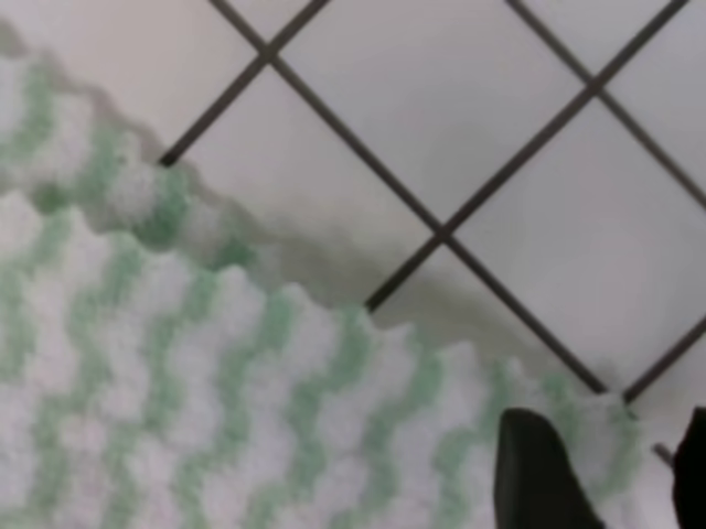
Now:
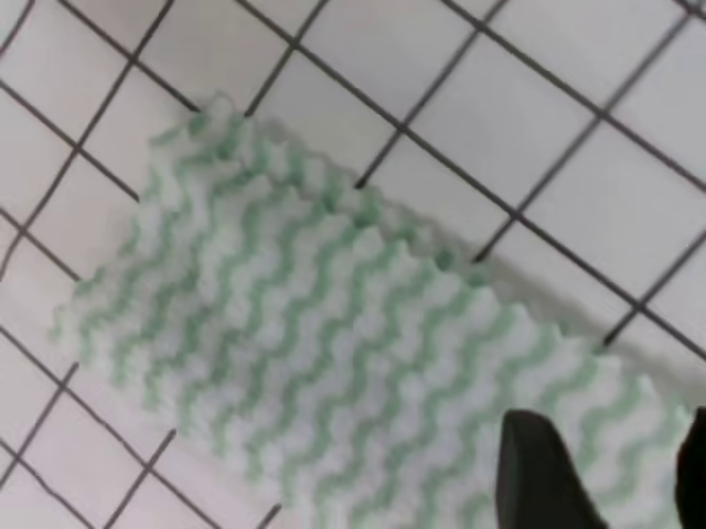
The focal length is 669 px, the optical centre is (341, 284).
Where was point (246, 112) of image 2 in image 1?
out of view
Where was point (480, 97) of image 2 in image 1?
[379, 17]
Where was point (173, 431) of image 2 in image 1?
out of view
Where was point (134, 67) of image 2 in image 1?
out of view
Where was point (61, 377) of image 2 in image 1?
out of view
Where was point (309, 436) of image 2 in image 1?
out of view
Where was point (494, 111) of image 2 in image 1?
[400, 46]
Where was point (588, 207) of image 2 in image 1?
[524, 231]
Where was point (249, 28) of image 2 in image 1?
out of view
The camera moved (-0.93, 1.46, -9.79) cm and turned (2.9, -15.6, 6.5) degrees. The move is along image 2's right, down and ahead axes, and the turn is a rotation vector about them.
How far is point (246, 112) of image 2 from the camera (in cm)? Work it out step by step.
Match in image 1: out of view, so can't triangulate
Depth ≈ 24.8 cm
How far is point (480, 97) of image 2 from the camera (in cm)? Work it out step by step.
Match in image 1: (379, 17)
Lens distortion: small
Without the rotation = (379, 17) rotated by (-2.9, 15.6, -6.5) degrees = (536, 31)
Parallax in y = 31 − 97 = -66 px
Pixels from centre = 31 − 284 = -253 px
Depth = (focal length × move down − pixels from centre × move ahead) / parallax = (669 × 1.46 − (-253) × (-9.79)) / (-66) = (976.74 − 2476.87) / (-66) = -1500.13 / (-66) = 22.7 cm
